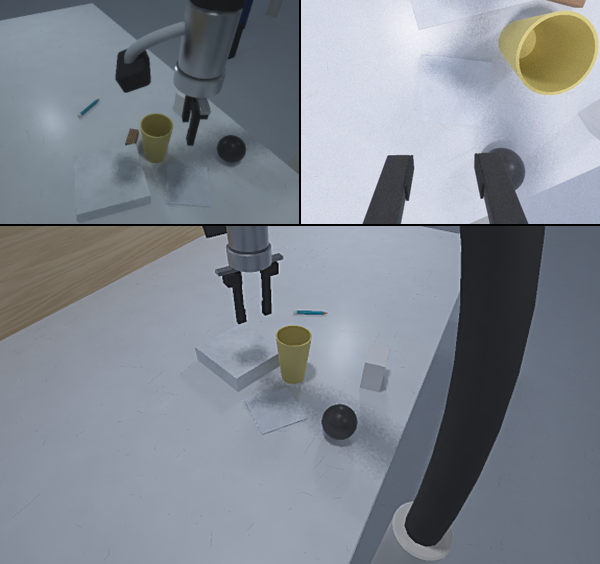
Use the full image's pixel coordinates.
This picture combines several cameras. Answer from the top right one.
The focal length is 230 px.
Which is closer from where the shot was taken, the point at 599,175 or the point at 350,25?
the point at 350,25

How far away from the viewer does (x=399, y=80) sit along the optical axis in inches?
12.45

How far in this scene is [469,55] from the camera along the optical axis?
30.7 centimetres

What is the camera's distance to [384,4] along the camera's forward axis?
279 mm

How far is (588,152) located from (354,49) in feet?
1.27

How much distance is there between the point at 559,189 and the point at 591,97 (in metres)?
1.15

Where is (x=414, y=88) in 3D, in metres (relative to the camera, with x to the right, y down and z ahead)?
(-0.050, -0.032, 0.322)

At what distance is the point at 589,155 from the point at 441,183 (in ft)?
0.82

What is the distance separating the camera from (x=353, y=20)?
0.931ft

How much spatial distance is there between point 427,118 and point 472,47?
11.8 cm

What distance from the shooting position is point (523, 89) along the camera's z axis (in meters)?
0.33

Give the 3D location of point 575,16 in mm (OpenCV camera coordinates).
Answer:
(103, -79, 191)

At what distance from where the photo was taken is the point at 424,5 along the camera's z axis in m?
0.25

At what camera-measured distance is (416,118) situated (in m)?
0.34

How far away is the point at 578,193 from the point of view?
1332 mm

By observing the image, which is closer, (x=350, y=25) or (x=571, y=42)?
(x=571, y=42)

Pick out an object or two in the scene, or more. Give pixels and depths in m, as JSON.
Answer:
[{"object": "cup", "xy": [550, 51], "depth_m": 0.268}]

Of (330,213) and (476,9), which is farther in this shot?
(330,213)
